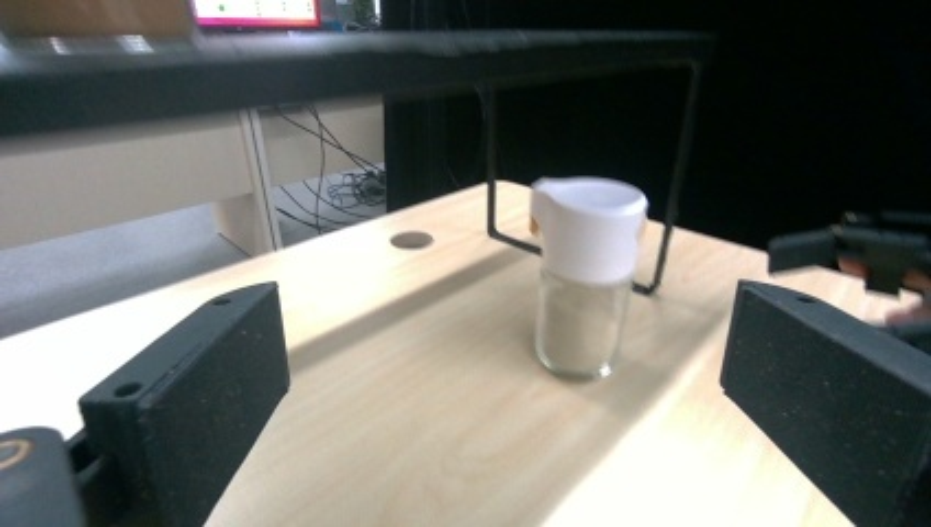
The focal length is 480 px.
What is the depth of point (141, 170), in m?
1.355
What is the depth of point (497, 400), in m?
0.334
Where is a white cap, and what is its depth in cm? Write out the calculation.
Pixel: (585, 273)
Endpoints: (534, 230), (640, 230)
Apparent size = 640 - 534 = 106 px
True size ≈ 6.6 cm
Distance from the camera = focal length * true size / apparent size = 480 * 6.6 / 106 = 29.9 cm
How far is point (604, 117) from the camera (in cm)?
106.7
